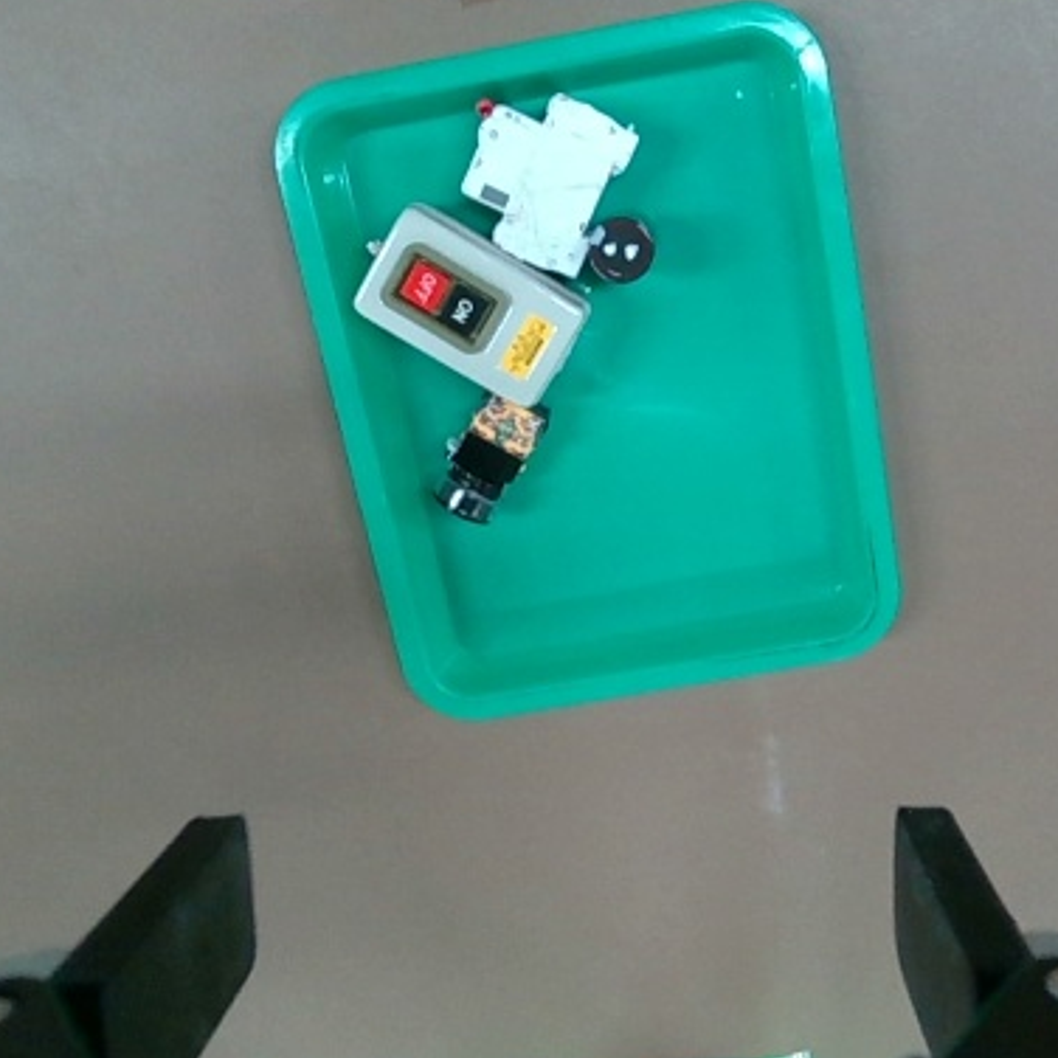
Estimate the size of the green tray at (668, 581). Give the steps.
Physical size ≈ 33.0 cm
Edge pixels: (537, 42), (658, 687)
Apparent size = sqrt((658 - 537)^2 + (687 - 42)^2) = 656 px
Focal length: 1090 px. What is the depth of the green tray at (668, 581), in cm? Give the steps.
Depth = focal length * physical size / apparent size = 1090 * 33.0 / 656 = 54.8 cm
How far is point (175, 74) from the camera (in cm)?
52.8
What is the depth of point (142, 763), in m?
0.617
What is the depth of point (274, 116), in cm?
53.3
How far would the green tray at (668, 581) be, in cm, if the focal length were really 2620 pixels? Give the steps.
Depth = focal length * physical size / apparent size = 2620 * 33.0 / 656 = 131.8 cm
